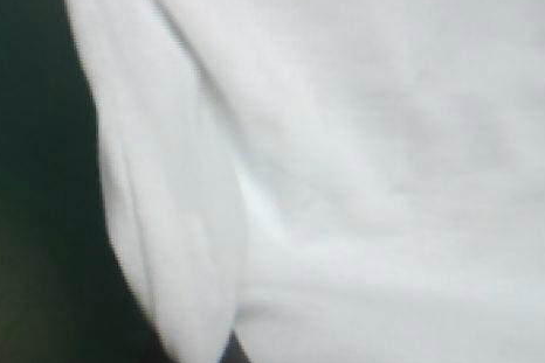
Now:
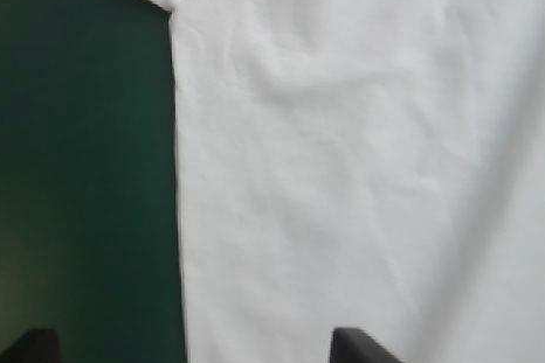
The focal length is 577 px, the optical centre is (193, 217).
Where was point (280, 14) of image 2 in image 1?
out of view
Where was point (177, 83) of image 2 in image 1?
out of view
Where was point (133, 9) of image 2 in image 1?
out of view
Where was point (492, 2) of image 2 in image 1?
out of view
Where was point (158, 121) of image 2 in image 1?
out of view
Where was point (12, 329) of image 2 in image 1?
out of view
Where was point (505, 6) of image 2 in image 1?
out of view
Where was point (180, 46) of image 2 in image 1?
out of view
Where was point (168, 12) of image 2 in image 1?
out of view
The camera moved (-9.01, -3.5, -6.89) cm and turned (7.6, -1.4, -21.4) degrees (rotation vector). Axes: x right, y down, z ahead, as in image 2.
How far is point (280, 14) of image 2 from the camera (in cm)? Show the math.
Same point in image 1: out of view, so can't triangulate
Depth by eye ≈ 25.0 cm
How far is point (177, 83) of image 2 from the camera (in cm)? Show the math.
Same point in image 1: out of view, so can't triangulate
Depth by eye ≈ 24.9 cm
